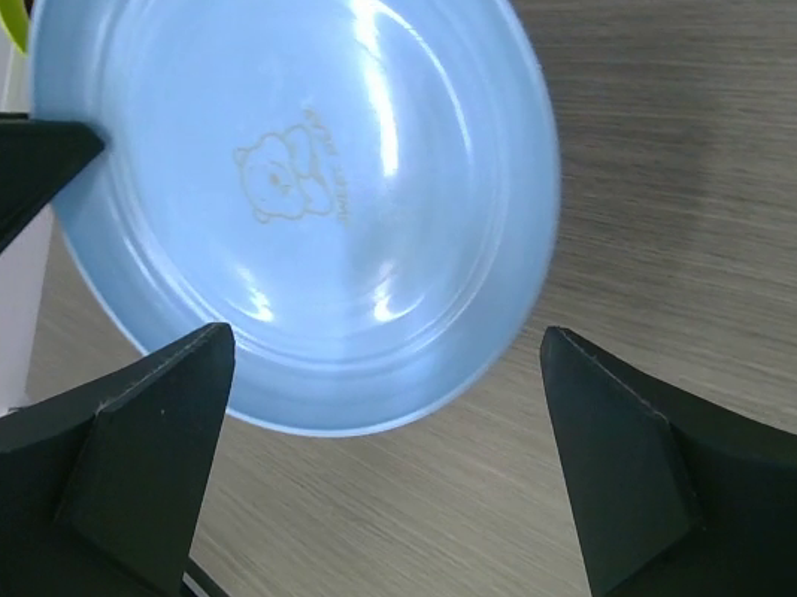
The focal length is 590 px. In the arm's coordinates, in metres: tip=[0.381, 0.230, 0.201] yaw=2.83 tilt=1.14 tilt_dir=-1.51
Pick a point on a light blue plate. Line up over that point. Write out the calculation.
Light blue plate: at (311, 85)
Going straight down, the gripper lands at: (471, 341)
Error right in the image ≈ -0.042 m
Error up in the image ≈ 0.083 m
Image right, in the arm's axes = (cos(yaw), sin(yaw)) = (cos(2.83), sin(2.83)) = (-0.952, 0.307)
Image up, in the arm's axes = (-sin(yaw), cos(yaw)) = (-0.307, -0.952)
Move = error right × image right + error up × image up = -0.042 × (-0.952, 0.307) + 0.083 × (-0.307, -0.952) = (0.015, -0.092) m
New position = tip + move = (0.381, 0.230) + (0.015, -0.092) = (0.396, 0.138) m
Distance to move = √(0.015² + (-0.092)²) = 0.093 m
Lined up to begin with (within 0.02 m)? 0.093 ≥ 0.02, so no
